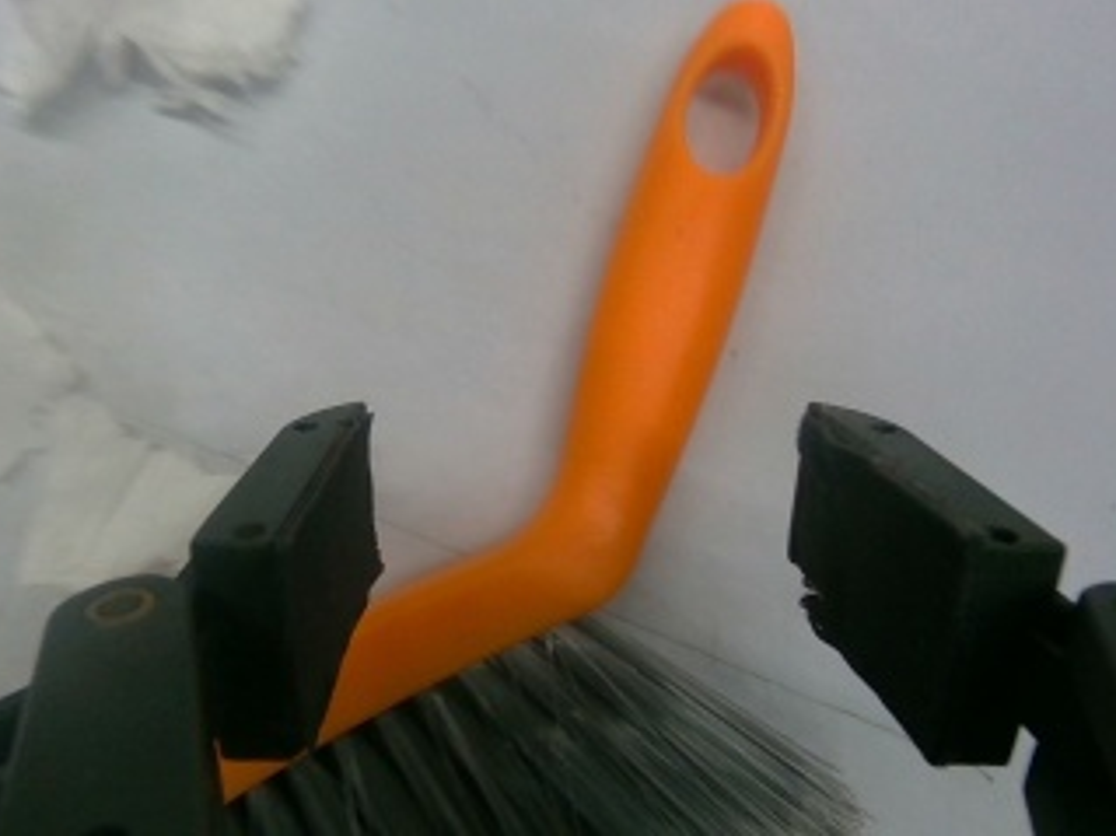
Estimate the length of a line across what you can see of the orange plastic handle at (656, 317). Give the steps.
True size ≈ 12.2 cm
Edge pixels: (450, 675), (793, 81)
Size in pixels = √((793 − 450)² + (675 − 81)²) = 686 px
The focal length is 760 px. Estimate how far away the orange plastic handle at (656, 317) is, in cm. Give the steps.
Distance from the camera = focal length × true size / size in pixels = 760 × 12.2 / 686 = 13.5 cm
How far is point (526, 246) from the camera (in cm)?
14.9
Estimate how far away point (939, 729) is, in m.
0.072
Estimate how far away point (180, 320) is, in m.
0.149
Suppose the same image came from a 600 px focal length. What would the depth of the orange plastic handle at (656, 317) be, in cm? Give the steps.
Distance from the camera = focal length × true size / size in pixels = 600 × 12.2 / 686 = 10.7 cm
